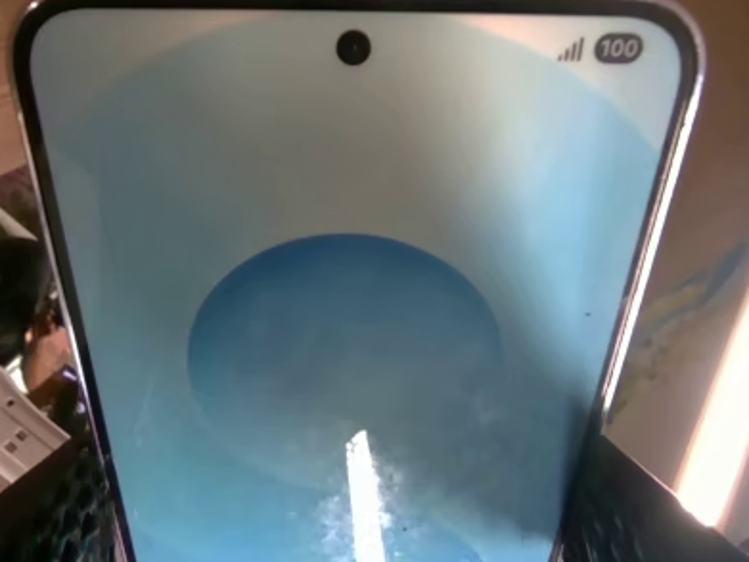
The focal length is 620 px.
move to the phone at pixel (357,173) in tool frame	3 mm right, 49 mm up, 6 mm back
